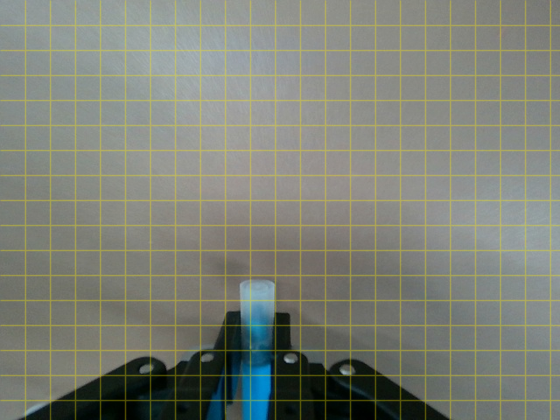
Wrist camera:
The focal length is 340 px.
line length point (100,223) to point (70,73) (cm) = 7
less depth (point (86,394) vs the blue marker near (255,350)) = point (86,394)
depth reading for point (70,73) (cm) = 16
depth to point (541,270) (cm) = 17
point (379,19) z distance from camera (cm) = 16
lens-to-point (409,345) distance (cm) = 18
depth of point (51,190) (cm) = 17
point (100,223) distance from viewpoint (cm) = 17
